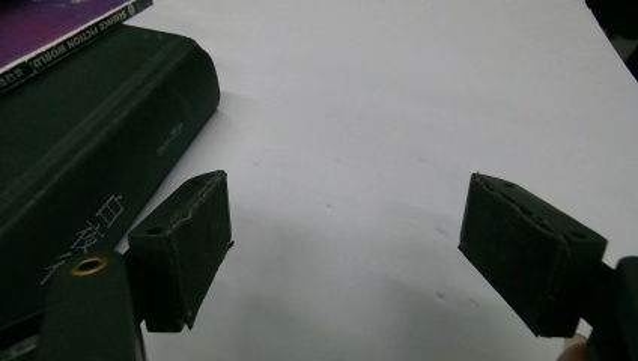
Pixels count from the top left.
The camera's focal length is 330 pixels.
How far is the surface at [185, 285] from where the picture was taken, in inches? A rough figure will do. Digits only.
3

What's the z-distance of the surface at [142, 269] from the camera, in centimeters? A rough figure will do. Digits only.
6

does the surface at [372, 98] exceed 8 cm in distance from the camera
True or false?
True.

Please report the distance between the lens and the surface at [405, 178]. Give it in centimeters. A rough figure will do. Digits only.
15

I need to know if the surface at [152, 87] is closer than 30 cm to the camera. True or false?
True.

